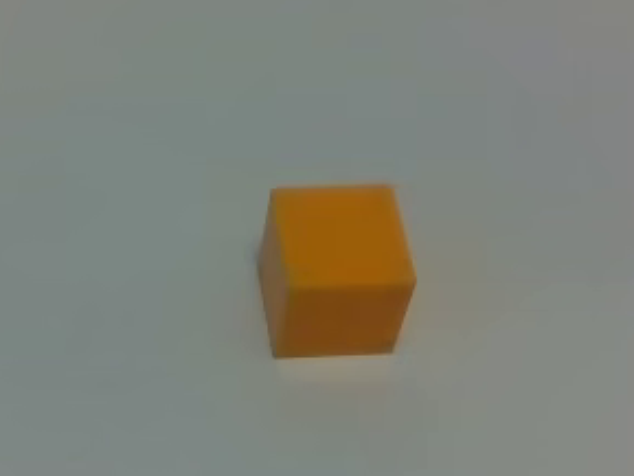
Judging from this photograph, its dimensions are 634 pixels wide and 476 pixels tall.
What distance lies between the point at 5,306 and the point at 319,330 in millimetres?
96

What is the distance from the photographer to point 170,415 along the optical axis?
38.0 cm

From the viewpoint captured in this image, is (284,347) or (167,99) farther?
(167,99)

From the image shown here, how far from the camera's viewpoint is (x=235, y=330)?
15.88 inches

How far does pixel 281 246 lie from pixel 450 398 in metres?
0.068

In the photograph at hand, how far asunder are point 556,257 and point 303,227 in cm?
9.4

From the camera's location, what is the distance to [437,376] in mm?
402

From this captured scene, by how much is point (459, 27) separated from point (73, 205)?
0.170 meters

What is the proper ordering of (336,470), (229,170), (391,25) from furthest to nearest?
(391,25)
(229,170)
(336,470)

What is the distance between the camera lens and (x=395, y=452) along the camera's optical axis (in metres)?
0.383

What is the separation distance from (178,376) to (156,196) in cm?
7.2

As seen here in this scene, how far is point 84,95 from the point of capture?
462 mm

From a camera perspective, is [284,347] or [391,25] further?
[391,25]

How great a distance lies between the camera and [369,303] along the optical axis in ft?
1.278

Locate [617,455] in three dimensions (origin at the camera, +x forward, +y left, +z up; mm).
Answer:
(392, -87, -63)

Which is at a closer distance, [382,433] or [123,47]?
[382,433]

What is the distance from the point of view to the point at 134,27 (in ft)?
1.602

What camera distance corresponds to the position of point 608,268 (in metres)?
0.440

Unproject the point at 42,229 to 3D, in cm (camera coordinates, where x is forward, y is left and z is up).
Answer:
(42.0, 8.7, 0.3)

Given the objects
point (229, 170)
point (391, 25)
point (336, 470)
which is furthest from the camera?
point (391, 25)

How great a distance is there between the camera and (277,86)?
0.477 meters

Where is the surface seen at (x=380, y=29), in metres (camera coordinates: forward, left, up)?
(0.505, -0.023, 0.078)

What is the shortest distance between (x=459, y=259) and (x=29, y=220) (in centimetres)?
13.9
